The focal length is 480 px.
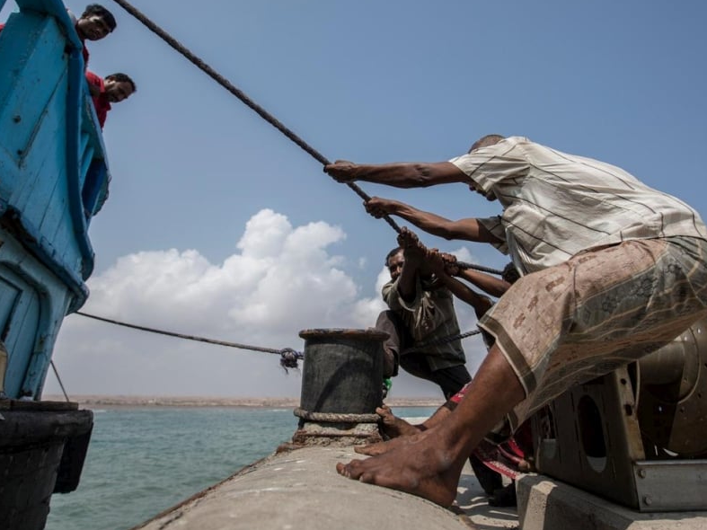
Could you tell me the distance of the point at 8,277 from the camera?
3452 millimetres

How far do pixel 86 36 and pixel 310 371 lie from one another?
13.0ft

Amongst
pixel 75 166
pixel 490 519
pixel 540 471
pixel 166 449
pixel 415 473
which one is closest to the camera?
pixel 415 473

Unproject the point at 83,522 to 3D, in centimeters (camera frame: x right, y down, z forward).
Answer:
(-451, 431, 805)

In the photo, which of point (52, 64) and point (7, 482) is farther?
point (52, 64)

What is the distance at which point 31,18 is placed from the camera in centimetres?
328

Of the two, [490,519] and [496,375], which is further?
[490,519]

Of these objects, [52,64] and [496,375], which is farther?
[52,64]

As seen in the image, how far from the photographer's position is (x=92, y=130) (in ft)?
14.6

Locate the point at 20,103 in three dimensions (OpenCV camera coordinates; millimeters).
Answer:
(-2184, -1058, 3151)

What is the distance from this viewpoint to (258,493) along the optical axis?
1.20m

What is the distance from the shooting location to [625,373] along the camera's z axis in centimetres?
204

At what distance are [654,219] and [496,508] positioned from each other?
2.65m

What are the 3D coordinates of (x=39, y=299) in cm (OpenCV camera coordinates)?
(-267, 29, 409)

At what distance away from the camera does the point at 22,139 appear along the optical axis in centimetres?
319

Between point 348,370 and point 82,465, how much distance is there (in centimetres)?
294

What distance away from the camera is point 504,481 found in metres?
4.92

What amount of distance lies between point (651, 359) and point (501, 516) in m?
1.69

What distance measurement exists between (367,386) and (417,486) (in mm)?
1452

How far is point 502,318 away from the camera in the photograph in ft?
5.64

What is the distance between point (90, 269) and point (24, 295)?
155 centimetres

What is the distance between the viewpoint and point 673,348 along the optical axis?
233 centimetres

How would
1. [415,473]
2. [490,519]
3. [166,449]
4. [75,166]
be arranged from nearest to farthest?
[415,473], [490,519], [75,166], [166,449]
